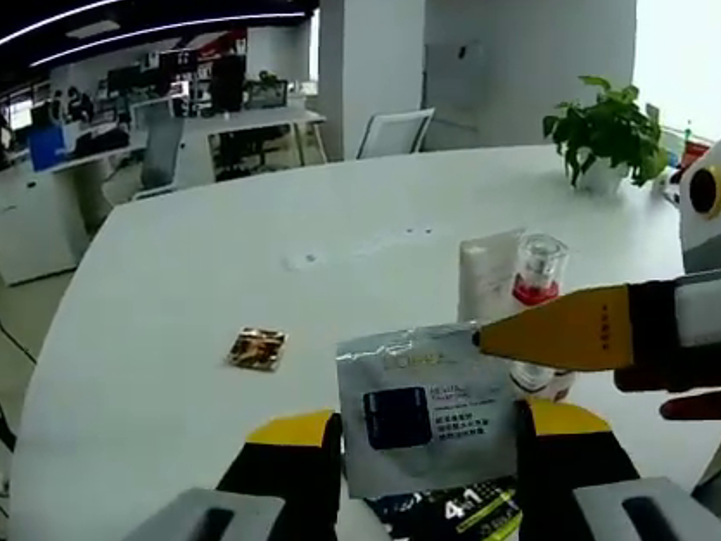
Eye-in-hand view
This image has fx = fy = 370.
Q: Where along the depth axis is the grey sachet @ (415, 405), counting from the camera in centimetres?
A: 11 cm
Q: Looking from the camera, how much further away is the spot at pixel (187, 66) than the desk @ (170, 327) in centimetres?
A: 354 cm
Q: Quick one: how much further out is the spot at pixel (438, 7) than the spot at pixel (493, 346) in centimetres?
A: 293 cm
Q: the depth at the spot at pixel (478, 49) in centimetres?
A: 274 cm
